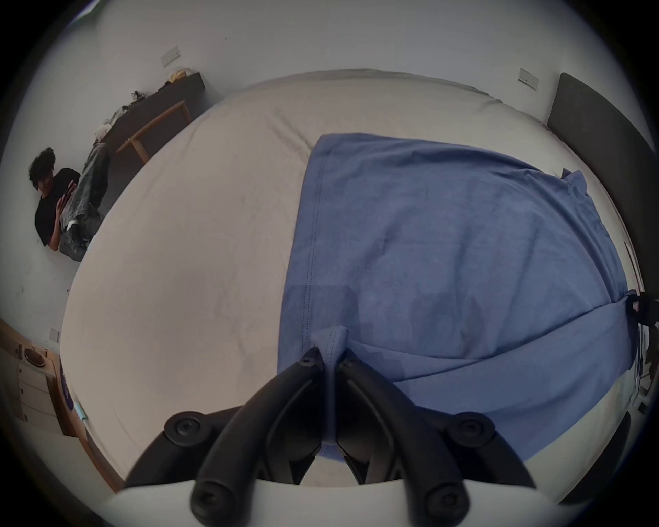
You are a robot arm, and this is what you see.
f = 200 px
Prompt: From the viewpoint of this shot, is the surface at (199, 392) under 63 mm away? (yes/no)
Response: No.

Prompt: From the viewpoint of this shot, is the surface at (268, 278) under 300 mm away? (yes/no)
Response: Yes.

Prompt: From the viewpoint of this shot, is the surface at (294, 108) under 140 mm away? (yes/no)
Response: No.

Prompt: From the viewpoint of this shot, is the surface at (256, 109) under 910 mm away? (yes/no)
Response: Yes.

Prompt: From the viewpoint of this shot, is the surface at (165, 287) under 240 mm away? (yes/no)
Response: Yes.

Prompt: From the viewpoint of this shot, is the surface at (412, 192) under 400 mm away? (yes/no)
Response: Yes.

